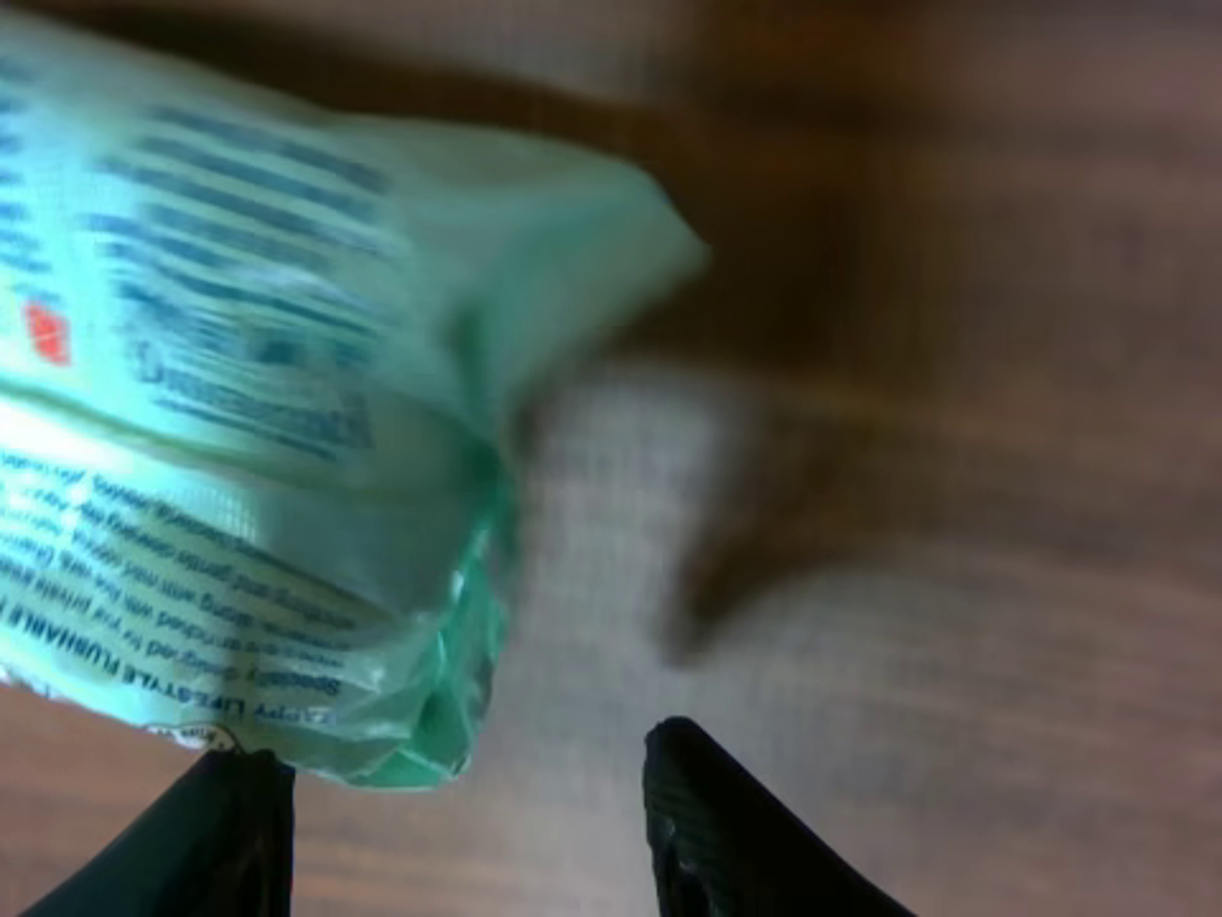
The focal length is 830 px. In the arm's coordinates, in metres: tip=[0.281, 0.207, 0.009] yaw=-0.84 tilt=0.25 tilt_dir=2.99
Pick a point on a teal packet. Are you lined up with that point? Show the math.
Teal packet: pixel (133, 319)
Where the gripper would land: (513, 657)
Offset right in the picture ~ -0.033 m
Offset up in the picture ~ 0.050 m
Picture right, in the arm's axes = (cos(yaw), sin(yaw)) = (cos(-0.84), sin(-0.84)) = (0.667, -0.745)
Picture up, in the arm's axes = (-sin(yaw), cos(yaw)) = (0.745, 0.667)
Move = offset right * picture right + offset up * picture up = -0.033 * (0.667, -0.745) + 0.050 * (0.745, 0.667) = (0.015, 0.058) m
Goal = tip + move = (0.281, 0.207) + (0.015, 0.058) = (0.296, 0.265) m
Length of the move = sqrt(0.015**2 + 0.058**2) = 0.060 m
Lined up (within 0.02 m)? 0.060 >= 0.02, so no
